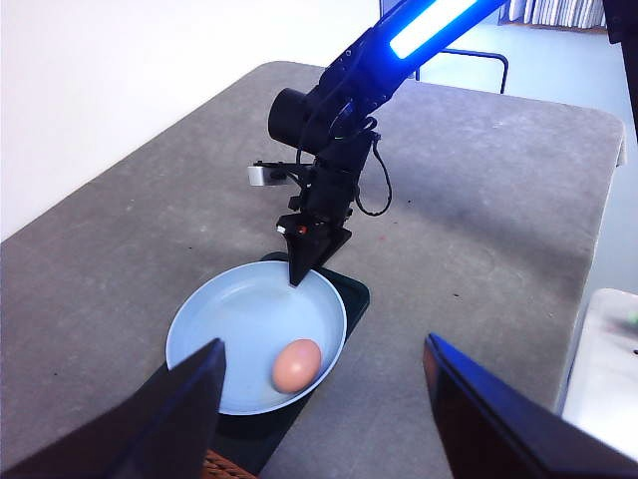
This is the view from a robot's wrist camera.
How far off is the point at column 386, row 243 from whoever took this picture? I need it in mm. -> 640 mm
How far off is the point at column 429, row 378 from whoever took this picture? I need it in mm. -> 119 mm
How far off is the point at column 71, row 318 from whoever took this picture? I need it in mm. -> 589 mm
